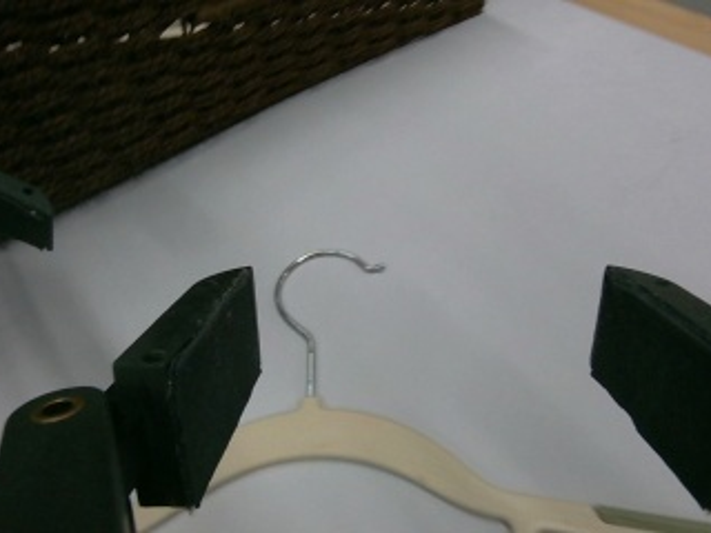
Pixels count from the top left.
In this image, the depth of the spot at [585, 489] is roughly 17 cm.
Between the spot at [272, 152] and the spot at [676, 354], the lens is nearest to the spot at [676, 354].
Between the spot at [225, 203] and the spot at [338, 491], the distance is 17 cm.
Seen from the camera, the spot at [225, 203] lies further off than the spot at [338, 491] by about 10 cm.
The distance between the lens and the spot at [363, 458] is 18 cm.
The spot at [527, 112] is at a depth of 30 cm.
